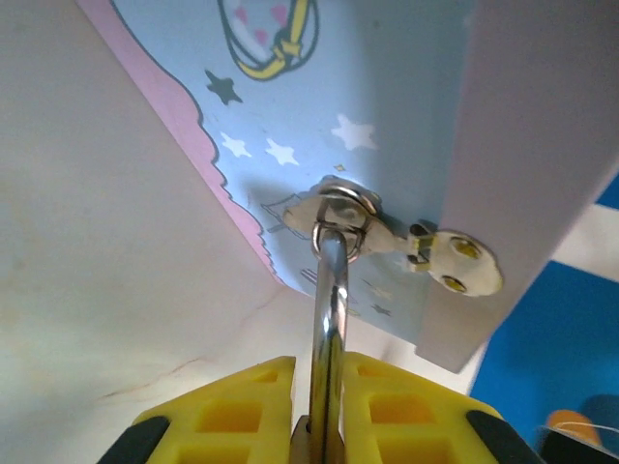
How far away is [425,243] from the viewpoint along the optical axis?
0.068 m

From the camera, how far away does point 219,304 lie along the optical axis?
12.2cm

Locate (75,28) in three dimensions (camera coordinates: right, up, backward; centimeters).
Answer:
(-3.7, 3.2, -5.9)

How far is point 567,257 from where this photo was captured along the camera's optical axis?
0.581 metres

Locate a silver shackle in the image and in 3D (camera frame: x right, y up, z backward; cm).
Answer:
(330, 290), at (0.4, -1.1, -7.0)

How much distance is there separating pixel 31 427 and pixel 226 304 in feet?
0.195

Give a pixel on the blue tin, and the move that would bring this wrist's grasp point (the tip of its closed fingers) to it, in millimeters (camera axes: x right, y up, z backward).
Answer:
(387, 87), offset (8, 53, 46)

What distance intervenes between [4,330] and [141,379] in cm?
4.3

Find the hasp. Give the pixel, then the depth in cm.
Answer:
(387, 237), 7.2 cm

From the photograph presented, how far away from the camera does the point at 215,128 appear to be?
0.071 m

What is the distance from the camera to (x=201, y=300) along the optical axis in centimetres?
11.3

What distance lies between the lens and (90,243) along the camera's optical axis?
0.074m

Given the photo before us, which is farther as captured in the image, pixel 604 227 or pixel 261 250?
pixel 604 227

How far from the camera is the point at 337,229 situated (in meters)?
0.075

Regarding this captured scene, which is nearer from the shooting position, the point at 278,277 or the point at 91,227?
the point at 91,227

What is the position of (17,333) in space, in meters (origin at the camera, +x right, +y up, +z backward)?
(-0.053, -0.019, -0.068)

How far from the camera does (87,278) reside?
0.076 m

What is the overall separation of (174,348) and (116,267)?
0.038 meters

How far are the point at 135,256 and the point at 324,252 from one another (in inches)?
1.73

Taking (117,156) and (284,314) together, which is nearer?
(117,156)
